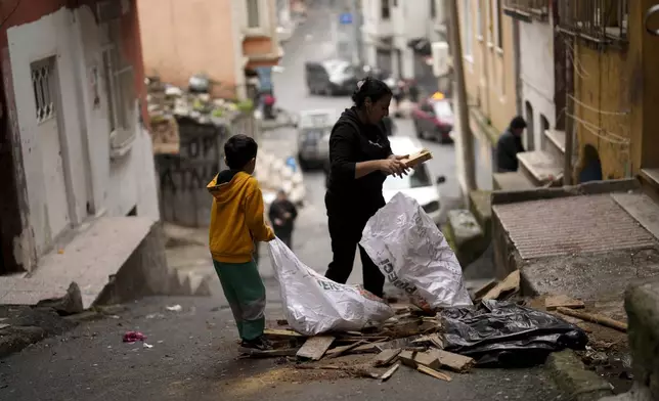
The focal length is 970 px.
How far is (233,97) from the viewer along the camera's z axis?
83.2ft

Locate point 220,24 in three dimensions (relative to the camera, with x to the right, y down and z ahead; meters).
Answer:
(-2.84, -4.60, 25.17)

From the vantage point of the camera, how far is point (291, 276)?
6.22 metres

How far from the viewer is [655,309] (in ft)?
13.2

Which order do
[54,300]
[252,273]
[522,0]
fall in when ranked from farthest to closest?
[522,0] → [54,300] → [252,273]

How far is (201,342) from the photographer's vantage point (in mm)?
7352

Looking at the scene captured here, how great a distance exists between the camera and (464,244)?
42.8ft

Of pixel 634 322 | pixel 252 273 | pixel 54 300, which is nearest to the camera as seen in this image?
pixel 634 322

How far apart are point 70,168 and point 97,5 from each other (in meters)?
2.82

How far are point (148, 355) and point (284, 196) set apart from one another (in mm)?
9987

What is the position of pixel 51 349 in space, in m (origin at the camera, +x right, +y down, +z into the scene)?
(-2.12, 1.13, 7.35)

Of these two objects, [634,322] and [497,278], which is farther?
[497,278]

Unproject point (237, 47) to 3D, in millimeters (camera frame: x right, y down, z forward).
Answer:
(-2410, -4026, 25406)

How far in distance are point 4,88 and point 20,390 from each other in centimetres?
414

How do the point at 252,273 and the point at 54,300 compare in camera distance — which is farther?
the point at 54,300

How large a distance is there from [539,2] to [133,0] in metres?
6.57

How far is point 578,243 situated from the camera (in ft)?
26.9

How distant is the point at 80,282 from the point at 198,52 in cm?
1642

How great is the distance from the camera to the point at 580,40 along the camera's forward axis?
11.5 m

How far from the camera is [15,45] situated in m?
9.87

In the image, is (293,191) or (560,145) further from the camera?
(293,191)

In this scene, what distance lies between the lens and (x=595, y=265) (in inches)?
295

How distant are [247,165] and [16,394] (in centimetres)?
201
